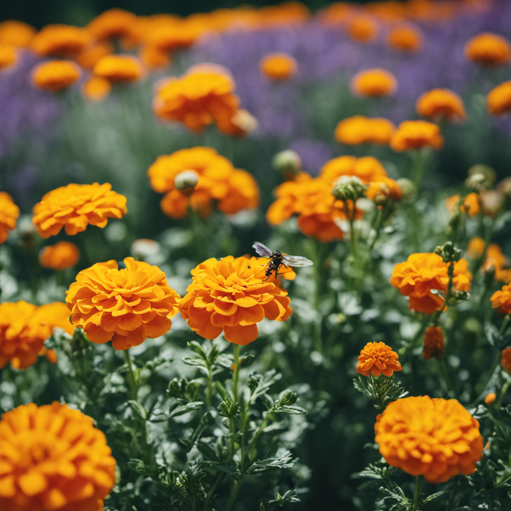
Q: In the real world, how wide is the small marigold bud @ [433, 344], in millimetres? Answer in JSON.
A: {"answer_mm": 9}
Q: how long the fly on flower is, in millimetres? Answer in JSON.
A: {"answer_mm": 29}
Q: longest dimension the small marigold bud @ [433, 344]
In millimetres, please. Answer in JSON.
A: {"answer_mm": 14}
